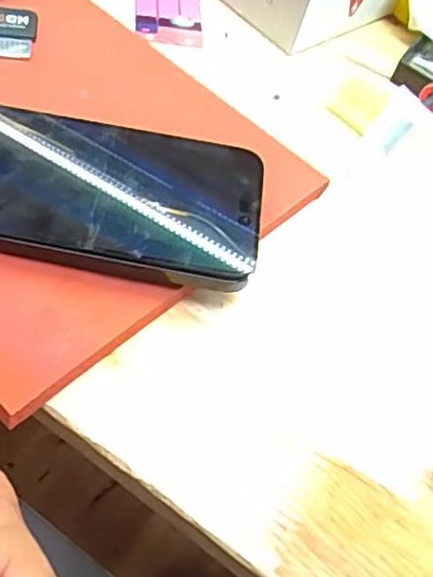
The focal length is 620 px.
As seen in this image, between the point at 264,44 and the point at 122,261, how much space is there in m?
0.201

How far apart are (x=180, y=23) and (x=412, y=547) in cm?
31.0

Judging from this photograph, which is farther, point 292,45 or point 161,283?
point 292,45

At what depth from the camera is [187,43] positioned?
37.2 cm

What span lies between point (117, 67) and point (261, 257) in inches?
5.35

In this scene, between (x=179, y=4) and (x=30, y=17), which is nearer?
(x=30, y=17)

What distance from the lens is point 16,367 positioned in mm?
228

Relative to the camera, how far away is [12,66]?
0.322 m

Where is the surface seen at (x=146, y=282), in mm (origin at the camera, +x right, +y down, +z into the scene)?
(-30, -2, 260)

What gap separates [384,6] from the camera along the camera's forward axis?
0.405 meters

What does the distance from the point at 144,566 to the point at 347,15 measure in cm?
61.6

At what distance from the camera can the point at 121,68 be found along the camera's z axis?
332 mm

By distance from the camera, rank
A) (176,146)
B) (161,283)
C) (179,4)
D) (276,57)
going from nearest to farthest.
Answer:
(161,283)
(176,146)
(276,57)
(179,4)

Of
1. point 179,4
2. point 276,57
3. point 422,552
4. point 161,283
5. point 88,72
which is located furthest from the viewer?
point 179,4

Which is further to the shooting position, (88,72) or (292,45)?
(292,45)

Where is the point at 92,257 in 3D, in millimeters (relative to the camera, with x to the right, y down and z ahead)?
(-51, -13, 249)

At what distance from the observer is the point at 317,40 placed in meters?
0.387

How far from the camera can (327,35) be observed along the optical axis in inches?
15.38

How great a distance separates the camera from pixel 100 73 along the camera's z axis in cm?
33.0

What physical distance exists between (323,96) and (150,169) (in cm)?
14.1

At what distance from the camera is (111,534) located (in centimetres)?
73.8

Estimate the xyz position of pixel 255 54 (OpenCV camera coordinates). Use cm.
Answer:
(2.2, -13.9, 37.2)

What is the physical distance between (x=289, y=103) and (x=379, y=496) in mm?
221
